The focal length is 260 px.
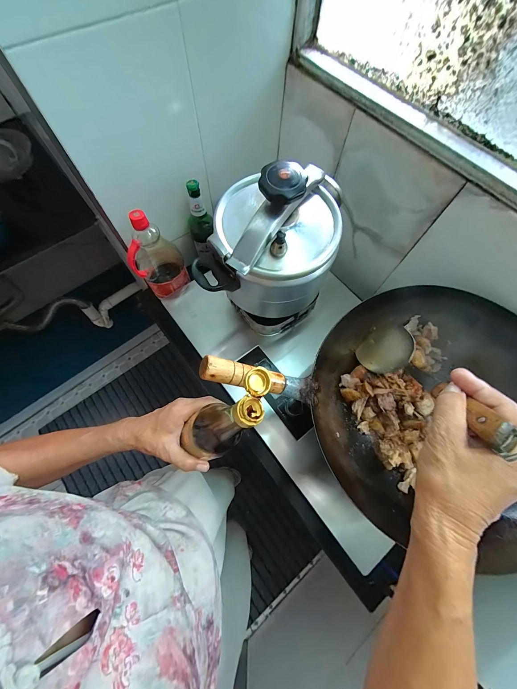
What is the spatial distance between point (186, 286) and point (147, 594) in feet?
2.080

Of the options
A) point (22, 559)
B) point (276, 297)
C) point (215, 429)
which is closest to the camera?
point (22, 559)

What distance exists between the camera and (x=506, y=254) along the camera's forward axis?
447mm

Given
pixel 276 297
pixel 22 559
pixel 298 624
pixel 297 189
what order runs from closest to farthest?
pixel 22 559 < pixel 297 189 < pixel 276 297 < pixel 298 624

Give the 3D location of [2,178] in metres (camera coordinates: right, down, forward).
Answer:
(-0.731, -0.474, 0.737)

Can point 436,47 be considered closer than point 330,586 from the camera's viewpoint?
Yes

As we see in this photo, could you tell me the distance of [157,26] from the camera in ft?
1.322

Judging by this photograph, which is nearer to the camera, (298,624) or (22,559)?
(22,559)

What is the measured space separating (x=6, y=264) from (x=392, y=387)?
38.08 inches

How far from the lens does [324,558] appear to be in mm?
1080

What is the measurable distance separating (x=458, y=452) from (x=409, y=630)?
13.3 centimetres

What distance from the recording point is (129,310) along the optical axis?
1330 millimetres

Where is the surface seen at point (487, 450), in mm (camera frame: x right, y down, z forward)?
(172, 79, 193)

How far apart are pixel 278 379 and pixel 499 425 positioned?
0.247m

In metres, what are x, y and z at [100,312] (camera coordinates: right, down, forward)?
(-0.792, -0.162, 1.295)

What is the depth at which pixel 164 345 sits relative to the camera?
55.24 inches

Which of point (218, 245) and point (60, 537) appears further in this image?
point (218, 245)

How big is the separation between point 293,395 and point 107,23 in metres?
0.576

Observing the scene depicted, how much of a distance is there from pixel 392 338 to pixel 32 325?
1460 mm

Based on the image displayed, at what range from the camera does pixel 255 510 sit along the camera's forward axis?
1.217m

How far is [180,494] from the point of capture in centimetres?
43.3

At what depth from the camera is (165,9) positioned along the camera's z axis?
0.381m

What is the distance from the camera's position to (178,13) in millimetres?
400
